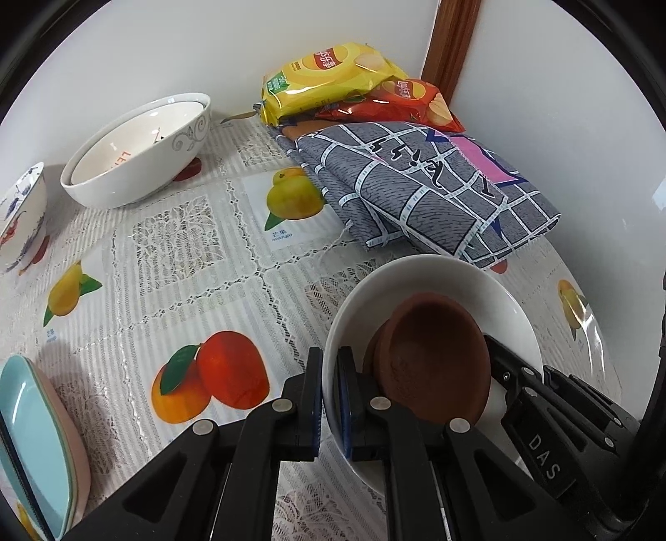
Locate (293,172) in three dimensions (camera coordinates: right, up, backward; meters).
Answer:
(-0.034, 0.113, -0.228)

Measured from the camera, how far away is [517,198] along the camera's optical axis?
0.22 metres

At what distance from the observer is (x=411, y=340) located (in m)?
0.12

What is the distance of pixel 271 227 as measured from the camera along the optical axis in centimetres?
20.3

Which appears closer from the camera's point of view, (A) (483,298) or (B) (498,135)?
(A) (483,298)

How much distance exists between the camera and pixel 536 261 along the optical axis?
0.23m

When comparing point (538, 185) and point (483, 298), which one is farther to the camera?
point (538, 185)

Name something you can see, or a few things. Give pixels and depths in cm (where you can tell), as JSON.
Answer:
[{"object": "folded checked cloth", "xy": [421, 192], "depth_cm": 15.0}, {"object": "painted bowl", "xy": [23, 212]}, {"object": "fruit-print tablecloth", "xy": [175, 258], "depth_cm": 18.0}]

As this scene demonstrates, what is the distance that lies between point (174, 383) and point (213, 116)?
1.225 ft

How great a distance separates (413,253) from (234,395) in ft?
0.56

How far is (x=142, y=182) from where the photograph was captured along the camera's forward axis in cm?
17.3

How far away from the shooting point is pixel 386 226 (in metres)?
0.19

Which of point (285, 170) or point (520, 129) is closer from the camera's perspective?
point (285, 170)

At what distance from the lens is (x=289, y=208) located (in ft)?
0.71

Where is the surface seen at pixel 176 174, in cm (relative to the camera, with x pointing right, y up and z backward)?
(-15.2, 11.5, -20.3)

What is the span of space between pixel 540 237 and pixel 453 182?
6.44 inches

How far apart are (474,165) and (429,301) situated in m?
0.22

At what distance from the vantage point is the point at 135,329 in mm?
147
